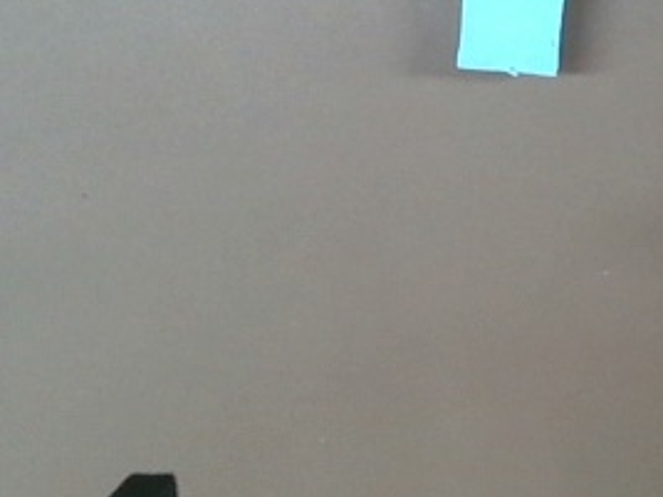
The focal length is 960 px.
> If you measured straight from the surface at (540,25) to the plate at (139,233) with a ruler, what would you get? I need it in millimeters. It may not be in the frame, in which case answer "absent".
absent
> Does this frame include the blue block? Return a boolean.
true
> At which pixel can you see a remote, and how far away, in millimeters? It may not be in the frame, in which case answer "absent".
absent
